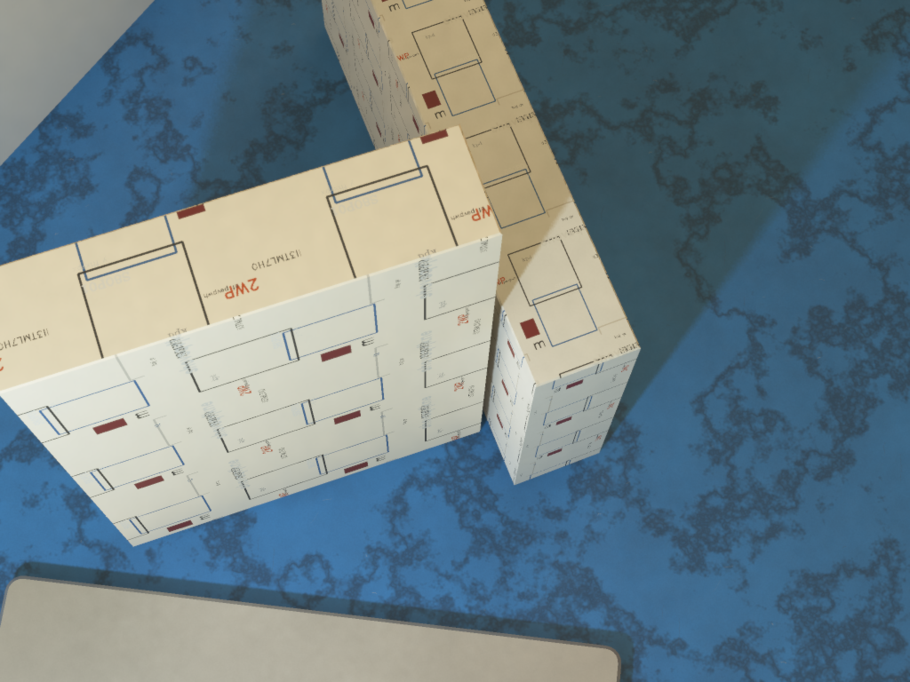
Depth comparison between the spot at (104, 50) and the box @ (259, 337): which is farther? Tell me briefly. The spot at (104, 50) is more distant.
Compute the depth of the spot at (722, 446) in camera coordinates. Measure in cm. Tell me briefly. It's roughly 90.3 centimeters from the lens.
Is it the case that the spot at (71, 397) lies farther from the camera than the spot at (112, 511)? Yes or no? No
